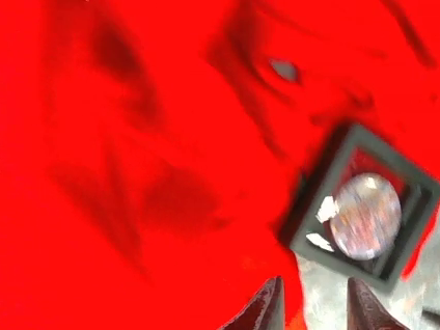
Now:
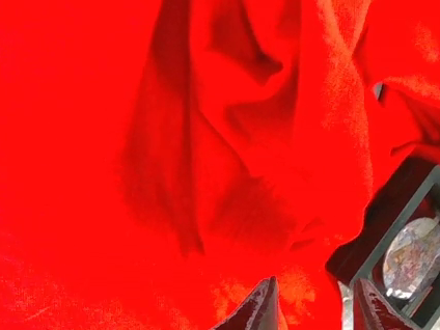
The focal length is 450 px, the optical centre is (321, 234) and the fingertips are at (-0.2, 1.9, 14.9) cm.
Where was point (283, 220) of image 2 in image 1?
[209, 201]
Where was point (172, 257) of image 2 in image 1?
[112, 246]
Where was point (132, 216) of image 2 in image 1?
[68, 211]
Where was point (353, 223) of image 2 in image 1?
[279, 199]
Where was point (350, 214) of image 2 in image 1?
[272, 191]
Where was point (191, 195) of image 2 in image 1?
[119, 191]
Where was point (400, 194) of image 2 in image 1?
[323, 162]
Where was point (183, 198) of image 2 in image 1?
[113, 190]
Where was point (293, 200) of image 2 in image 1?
[213, 182]
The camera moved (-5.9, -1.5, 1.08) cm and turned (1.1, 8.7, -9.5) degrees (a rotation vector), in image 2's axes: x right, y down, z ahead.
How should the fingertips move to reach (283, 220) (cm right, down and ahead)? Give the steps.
Match in image 1: (209, 201)
Lens distortion: small
With the camera's turn undone = (209, 201) rotated by (-1.1, -8.7, 9.5) degrees = (140, 183)
Shift in x = 140 - 283 = -143 px
Pixels from centre = 140 - 321 = -181 px
Depth = (focal length * move right - pixels from centre * move ahead) / shift = (450 * (-5.9) - (-181) * 1.08) / (-143) = (-2655 - (-195.48)) / (-143) = -2459.52 / (-143) = 17.2 cm
Right of the camera = (x - centre x) * depth / focal length = (283 - 321) * 17.2 / 450 = -1.5 cm
Down from the camera = (y - centre y) * depth / focal length = (220 - 234) * 17.2 / 450 = -0.5 cm
From the fingertips = (right, down, depth) - fingertips = (-1.5, -0.5, 17.2) - (-0.2, 1.9, 14.9) = (-1.3, -2.4, 2.3) cm
Between the fingers? no
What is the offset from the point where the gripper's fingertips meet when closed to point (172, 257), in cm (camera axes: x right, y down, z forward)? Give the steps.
Match in image 1: (112, 246)
Lens distortion: small
With the camera's turn undone = (112, 246) rotated by (-1.1, -8.7, 9.5) degrees = (22, 212)
Shift in x = 22 - 172 = -150 px
Pixels from centre = 22 - 321 = -299 px
Depth = (focal length * move right - pixels from centre * move ahead) / shift = (450 * (-5.9) - (-299) * 1.08) / (-150) = (-2655 - (-322.92)) / (-150) = -2332.08 / (-150) = 15.5 cm
Right of the camera = (x - centre x) * depth / focal length = (172 - 321) * 15.5 / 450 = -5.1 cm
Down from the camera = (y - centre y) * depth / focal length = (257 - 234) * 15.5 / 450 = 0.8 cm
From the fingertips = (right, down, depth) - fingertips = (-5.1, 0.8, 15.5) - (-0.2, 1.9, 14.9) = (-4.9, -1.1, 0.6) cm
Between the fingers? maybe
